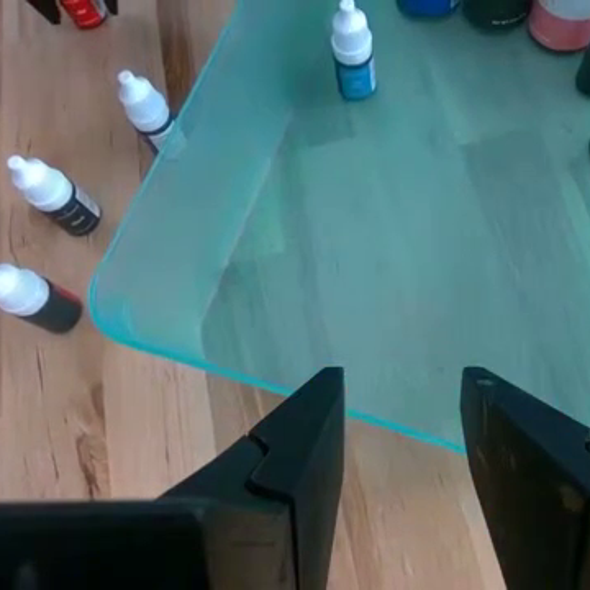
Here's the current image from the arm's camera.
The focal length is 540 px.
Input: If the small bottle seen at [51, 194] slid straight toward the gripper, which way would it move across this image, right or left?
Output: right
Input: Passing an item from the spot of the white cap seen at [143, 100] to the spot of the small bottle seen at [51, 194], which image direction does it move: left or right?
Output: left
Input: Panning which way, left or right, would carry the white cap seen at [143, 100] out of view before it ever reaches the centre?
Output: right
